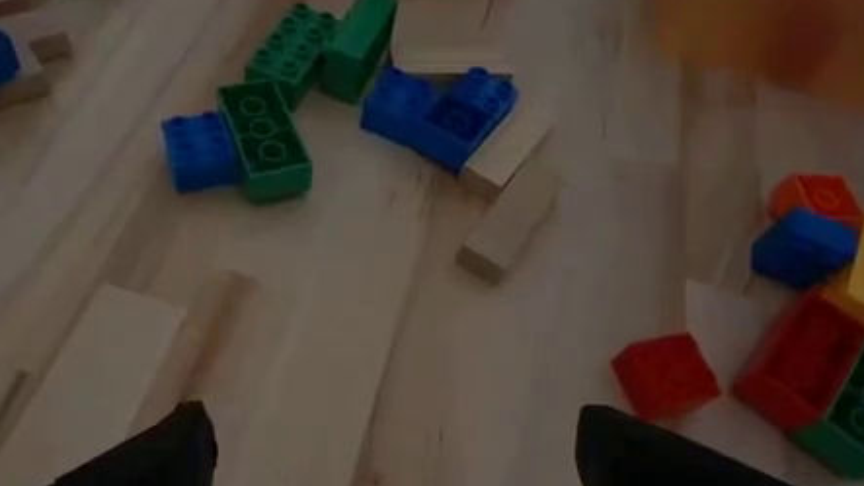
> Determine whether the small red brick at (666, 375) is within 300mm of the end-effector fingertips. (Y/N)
Y
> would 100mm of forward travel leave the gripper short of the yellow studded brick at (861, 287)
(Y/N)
Y
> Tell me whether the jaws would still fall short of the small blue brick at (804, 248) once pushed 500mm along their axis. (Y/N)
N
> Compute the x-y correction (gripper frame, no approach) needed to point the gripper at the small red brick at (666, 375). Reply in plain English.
To center the small red brick at (666, 375) on the tool axis, the gripper moves 130mm to the right and 58mm down.
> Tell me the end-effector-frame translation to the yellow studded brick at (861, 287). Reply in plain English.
Measured from the fingertips in the tool frame, the yellow studded brick at (861, 287) lies 235mm to the right, 28mm down and 193mm forward.
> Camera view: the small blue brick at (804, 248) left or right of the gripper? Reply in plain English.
Compared with the jaws, the small blue brick at (804, 248) is off to the right.
